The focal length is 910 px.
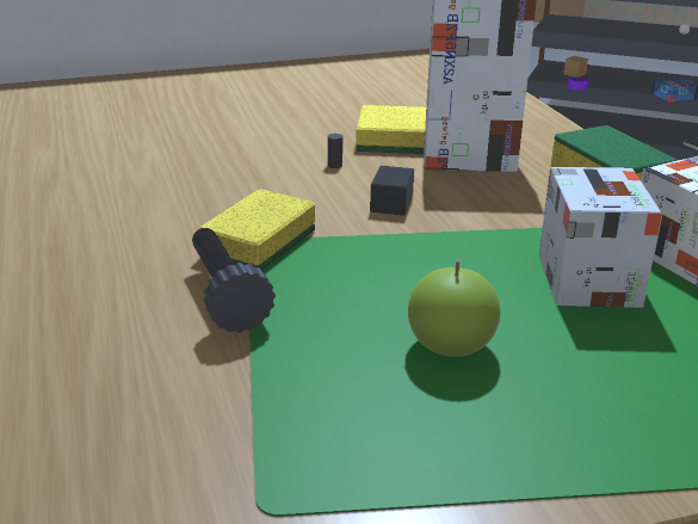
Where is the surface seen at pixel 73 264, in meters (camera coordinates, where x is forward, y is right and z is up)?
(0.722, -0.222, -0.002)

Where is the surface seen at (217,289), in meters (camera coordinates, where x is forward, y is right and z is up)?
(0.612, -0.089, -0.019)

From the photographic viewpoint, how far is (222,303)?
24.35 inches

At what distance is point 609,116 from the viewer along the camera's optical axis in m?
2.697

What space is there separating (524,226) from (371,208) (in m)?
0.134

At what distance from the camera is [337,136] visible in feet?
2.922

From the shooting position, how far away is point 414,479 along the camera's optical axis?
50.8cm

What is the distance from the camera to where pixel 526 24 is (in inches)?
32.58

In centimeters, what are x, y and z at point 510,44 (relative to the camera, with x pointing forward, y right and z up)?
(83.7, 14.8, 19.9)

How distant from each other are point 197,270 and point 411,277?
169 millimetres

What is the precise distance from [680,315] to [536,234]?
15.1 cm

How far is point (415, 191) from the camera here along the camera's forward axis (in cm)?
85.4

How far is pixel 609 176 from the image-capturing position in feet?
2.265

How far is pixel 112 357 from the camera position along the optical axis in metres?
0.609

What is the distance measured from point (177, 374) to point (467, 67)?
0.424 metres

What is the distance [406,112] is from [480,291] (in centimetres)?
42.1

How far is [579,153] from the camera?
859mm

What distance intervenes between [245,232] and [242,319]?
10.4cm
